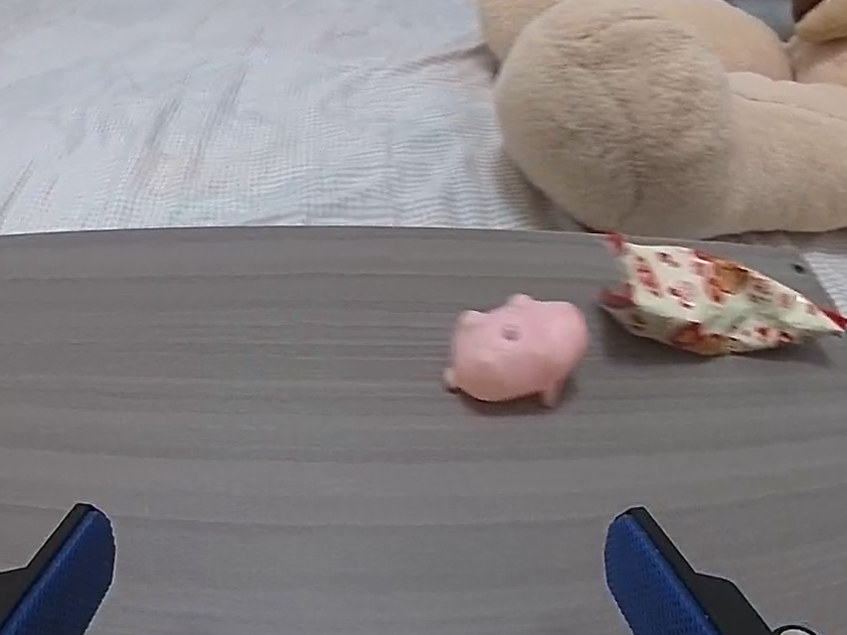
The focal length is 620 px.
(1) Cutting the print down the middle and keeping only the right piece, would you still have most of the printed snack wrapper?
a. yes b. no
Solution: a
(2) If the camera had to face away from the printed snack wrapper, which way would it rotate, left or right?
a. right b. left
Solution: b
